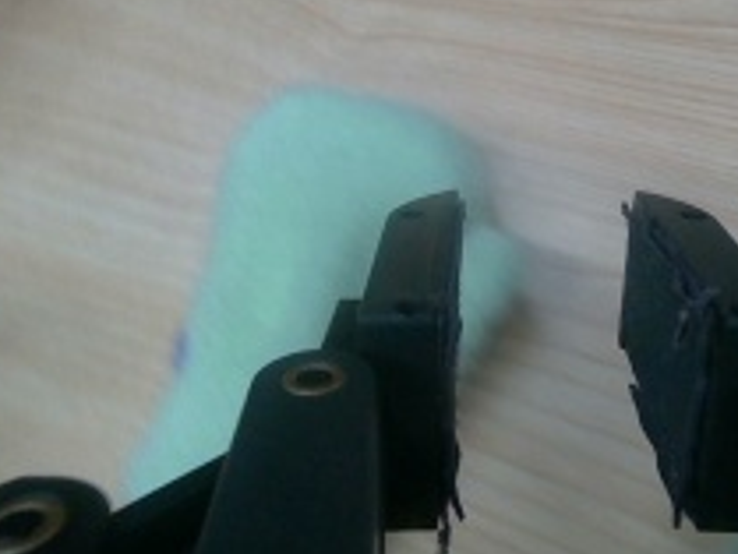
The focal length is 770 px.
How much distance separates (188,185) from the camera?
8.91 inches

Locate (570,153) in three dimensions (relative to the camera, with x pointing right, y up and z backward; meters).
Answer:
(0.054, 0.033, -0.200)

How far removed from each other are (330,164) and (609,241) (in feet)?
0.235

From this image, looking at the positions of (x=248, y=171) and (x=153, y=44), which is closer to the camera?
(x=248, y=171)

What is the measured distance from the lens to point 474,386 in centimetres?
18.2

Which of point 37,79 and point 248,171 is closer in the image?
point 248,171

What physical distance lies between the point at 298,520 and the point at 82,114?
0.220 metres

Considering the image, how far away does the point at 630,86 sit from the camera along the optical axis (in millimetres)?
203

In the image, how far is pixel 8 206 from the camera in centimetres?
23.9

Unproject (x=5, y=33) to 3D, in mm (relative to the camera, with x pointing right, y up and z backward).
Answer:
(-121, 83, -270)

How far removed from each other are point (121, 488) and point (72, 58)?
143mm

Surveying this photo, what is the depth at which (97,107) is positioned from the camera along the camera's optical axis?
9.71 inches

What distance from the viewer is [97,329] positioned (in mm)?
215

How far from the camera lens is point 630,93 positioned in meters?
0.202

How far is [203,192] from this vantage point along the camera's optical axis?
0.736 feet

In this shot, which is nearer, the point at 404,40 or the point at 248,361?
the point at 248,361

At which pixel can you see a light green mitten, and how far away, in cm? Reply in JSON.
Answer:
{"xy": [312, 241], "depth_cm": 18.4}

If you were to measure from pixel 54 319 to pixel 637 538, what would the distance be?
159 mm
